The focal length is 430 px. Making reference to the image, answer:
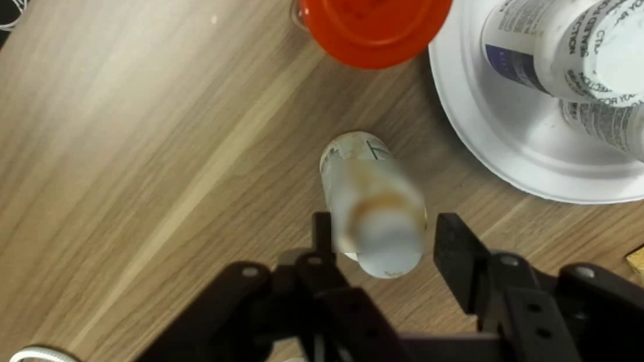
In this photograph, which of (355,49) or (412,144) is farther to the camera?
(412,144)

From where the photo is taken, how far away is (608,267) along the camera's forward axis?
29.6 centimetres

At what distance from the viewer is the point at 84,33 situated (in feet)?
0.712

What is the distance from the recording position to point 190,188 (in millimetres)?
255

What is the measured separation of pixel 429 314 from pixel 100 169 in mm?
237

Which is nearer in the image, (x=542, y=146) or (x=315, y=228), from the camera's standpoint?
(x=315, y=228)

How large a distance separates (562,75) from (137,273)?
26.1 centimetres

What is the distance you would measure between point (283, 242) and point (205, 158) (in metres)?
0.073

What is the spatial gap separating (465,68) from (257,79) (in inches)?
4.26

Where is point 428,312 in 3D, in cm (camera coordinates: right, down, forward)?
(7.5, 9.3, 30.4)

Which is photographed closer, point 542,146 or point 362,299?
point 362,299

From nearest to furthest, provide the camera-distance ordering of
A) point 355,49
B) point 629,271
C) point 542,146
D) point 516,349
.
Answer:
1. point 516,349
2. point 355,49
3. point 542,146
4. point 629,271

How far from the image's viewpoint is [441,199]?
0.267 m

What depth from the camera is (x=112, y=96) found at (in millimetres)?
230

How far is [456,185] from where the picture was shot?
26.4 centimetres

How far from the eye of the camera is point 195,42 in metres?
0.221

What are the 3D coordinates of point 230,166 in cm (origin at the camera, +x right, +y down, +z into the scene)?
(-5.4, -0.8, 25.1)

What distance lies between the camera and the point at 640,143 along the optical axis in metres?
0.191

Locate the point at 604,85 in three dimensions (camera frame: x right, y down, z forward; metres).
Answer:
(0.101, -0.034, 0.157)

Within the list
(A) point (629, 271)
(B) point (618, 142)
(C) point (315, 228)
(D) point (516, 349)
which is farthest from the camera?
(A) point (629, 271)

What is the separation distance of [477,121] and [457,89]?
0.021 meters

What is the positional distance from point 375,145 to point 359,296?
0.130 m

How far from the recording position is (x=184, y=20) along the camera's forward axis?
0.217 metres
